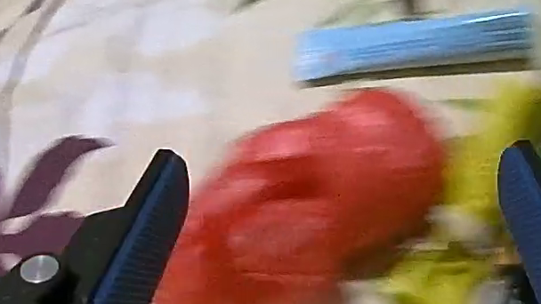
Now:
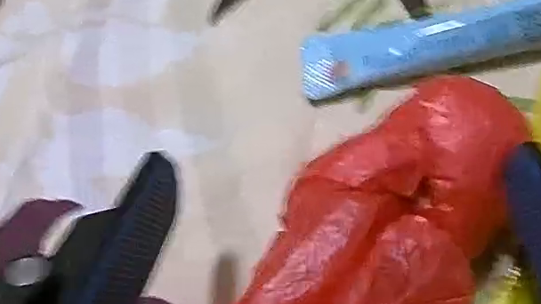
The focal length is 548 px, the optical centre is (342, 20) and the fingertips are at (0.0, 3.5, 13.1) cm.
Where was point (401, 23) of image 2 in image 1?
[390, 25]
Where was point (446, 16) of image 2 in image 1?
[429, 21]
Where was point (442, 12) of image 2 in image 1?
[429, 18]
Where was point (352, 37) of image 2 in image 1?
[342, 34]
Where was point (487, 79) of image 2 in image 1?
[431, 83]
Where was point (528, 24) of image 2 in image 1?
[495, 35]
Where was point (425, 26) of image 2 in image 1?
[407, 29]
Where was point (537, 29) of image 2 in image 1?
[503, 41]
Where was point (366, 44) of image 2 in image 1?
[352, 40]
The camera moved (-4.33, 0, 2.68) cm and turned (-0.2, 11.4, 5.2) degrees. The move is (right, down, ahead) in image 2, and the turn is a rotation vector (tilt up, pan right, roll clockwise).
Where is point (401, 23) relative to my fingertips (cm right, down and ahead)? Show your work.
In image 1: (390, 25)
Lens distortion: small
Corrected for the turn = (390, 25) rotated by (0.2, -11.4, -5.2) degrees = (281, 24)
Parallax in x = 281 - 401 = -120 px
Pixels from centre = 281 - 342 = -61 px
Depth = (focal length × move right - pixels from centre × move ahead) / parallax = (548 × (-4.33) - (-61) × 2.68) / (-120) = (-2372.84 - (-163.48)) / (-120) = -2209.36 / (-120) = 18.4 cm
Right of the camera = (x - centre x) × depth / focal length = (401 - 342) × 18.4 / 548 = 2.0 cm
Down from the camera = (y - centre y) × depth / focal length = (23 - 20) × 18.4 / 548 = 0.1 cm
From the fingertips = (right, down, depth) - fingertips = (2.0, 0.1, 18.4) - (0.0, 3.5, 13.1) = (2.0, -3.4, 5.3) cm
If I closed now, would that point be between the fingertips? no
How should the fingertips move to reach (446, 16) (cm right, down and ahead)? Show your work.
In image 1: (429, 21)
Lens distortion: small
Corrected for the turn = (429, 21) rotated by (0.2, -11.4, -5.2) degrees = (319, 16)
Parallax in x = 319 - 446 = -127 px
Pixels from centre = 319 - 342 = -23 px
Depth = (focal length × move right - pixels from centre × move ahead) / parallax = (548 × (-4.33) - (-23) × 2.68) / (-127) = (-2372.84 - (-61.64)) / (-127) = -2311.2 / (-127) = 18.2 cm
Right of the camera = (x - centre x) × depth / focal length = (446 - 342) × 18.2 / 548 = 3.5 cm
Down from the camera = (y - centre y) × depth / focal length = (16 - 20) × 18.2 / 548 = -0.1 cm
From the fingertips = (right, down, depth) - fingertips = (3.5, -0.1, 18.2) - (0.0, 3.5, 13.1) = (3.5, -3.6, 5.1) cm
If I closed now, would that point be between the fingertips? no
